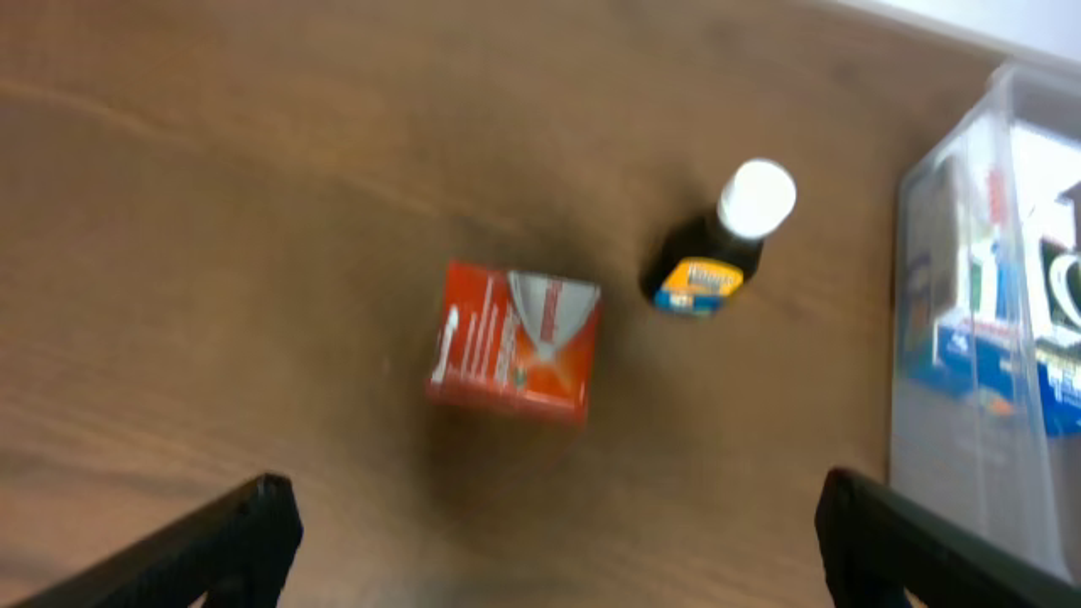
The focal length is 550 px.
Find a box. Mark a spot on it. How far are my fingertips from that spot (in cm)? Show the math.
Where the fingertips would meet: pixel (539, 499), depth ≈ 9.5 cm
Box: pixel (519, 318), depth ≈ 28.5 cm
Ahead = object depth - fingertip depth = 28.5 - 9.5 = 19.0 cm
Right of the fingertips ≈ -1.2 cm
Down from the fingertips ≈ -2.7 cm
Total distance = sqrt(ahead^2 + right^2 + down^2) = sqrt(19.0^2 + (-1.2)^2 + (-2.7)^2) = 19.2 cm
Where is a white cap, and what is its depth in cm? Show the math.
Position in the image: (755, 203)
Opposite edges: (728, 227), (784, 171)
Size in the image = sqrt((784 - 728)^2 + (227 - 171)^2) = 79 px
Physical size ≈ 3.5 cm
Depth = focal length * physical size / size in the image = 550 * 3.5 / 79 = 24.4 cm
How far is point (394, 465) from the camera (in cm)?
27.9
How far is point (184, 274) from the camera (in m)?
0.31
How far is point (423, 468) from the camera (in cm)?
28.1
